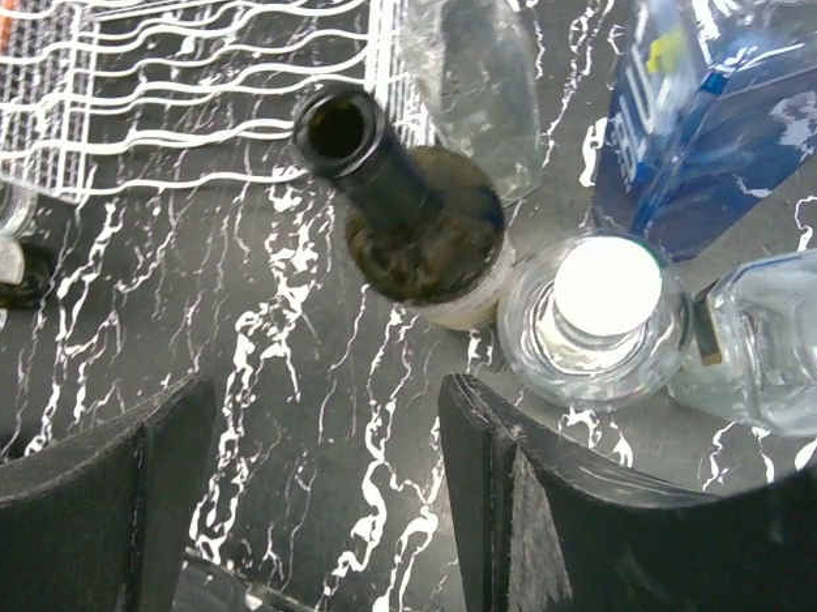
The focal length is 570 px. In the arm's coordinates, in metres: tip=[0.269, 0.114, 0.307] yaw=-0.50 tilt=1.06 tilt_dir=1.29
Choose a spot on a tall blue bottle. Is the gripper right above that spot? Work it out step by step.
Tall blue bottle: at (749, 73)
Where the gripper would land: (483, 392)
Gap right in the image ≈ 0.108 m
Gap up in the image ≈ 0.077 m
Image right, in the arm's axes = (cos(yaw), sin(yaw)) = (cos(-0.50), sin(-0.50)) = (0.878, -0.479)
Image up, in the arm's axes = (-sin(yaw), cos(yaw)) = (0.479, 0.878)
Move = gap right * image right + gap up * image up = 0.108 * (0.878, -0.479) + 0.077 * (0.479, 0.878) = (0.132, 0.016) m
Goal = tip + move = (0.269, 0.114) + (0.132, 0.016) = (0.401, 0.130) m
Length of the move = sqrt(0.132^2 + 0.016^2) = 0.133 m
Lined up (within 0.02 m)? 0.133 >= 0.02, so no
